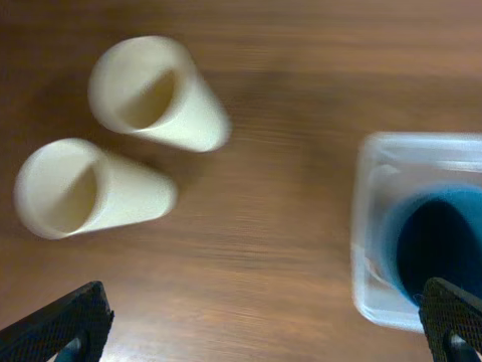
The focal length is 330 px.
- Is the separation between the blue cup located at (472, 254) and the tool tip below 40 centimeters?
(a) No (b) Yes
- b
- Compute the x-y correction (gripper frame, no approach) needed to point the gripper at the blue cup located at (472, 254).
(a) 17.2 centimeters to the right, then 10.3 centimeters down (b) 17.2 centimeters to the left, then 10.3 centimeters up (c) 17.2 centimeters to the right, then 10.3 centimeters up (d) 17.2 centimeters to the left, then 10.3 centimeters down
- a
